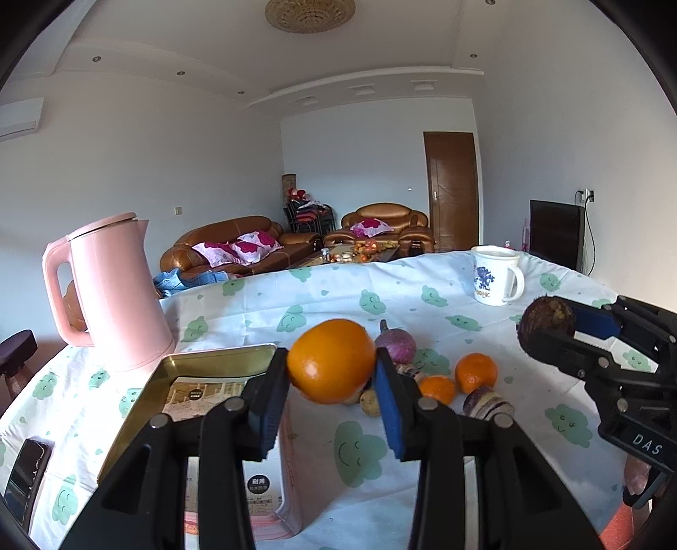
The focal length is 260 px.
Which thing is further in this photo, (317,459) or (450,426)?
(317,459)

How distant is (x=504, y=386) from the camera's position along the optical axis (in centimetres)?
22.3

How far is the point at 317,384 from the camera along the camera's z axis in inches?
3.73

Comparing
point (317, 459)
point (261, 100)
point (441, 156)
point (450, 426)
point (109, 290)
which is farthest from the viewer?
point (441, 156)

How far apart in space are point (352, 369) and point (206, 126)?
376.0 cm

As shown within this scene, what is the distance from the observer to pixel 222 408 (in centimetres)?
7.2

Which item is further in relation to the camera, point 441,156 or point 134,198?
point 441,156

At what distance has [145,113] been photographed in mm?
1756

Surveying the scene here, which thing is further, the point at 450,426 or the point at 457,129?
the point at 457,129

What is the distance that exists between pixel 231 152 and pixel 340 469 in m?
3.975

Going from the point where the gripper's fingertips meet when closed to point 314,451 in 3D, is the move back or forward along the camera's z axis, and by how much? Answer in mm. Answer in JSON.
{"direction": "forward", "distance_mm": 59}

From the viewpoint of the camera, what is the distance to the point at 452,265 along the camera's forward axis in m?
0.511

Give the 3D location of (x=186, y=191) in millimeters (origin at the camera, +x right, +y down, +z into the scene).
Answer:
(-1716, -1165, 2572)

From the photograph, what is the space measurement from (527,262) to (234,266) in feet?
7.308

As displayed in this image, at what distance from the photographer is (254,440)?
6.7 centimetres

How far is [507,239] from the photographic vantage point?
2875 millimetres

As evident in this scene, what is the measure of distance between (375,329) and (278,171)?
4668 millimetres

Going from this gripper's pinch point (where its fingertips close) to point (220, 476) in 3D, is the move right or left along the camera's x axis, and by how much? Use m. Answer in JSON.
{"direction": "left", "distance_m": 0.027}

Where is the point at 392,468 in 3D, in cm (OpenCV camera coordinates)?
(4.8, 14.0, 16.3)

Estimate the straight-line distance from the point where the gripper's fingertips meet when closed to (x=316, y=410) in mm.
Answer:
137

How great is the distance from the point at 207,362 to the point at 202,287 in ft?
0.770

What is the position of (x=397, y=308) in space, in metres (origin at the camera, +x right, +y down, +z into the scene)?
(0.116, 0.034, 0.447)

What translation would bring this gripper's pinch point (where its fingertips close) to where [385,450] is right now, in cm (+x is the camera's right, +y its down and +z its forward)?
(4.5, 9.9, 5.0)

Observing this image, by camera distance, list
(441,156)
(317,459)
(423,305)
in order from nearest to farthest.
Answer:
1. (317,459)
2. (423,305)
3. (441,156)

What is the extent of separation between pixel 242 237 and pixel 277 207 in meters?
1.623

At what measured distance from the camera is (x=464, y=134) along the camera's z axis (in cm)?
334.6

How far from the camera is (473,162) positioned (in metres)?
3.466
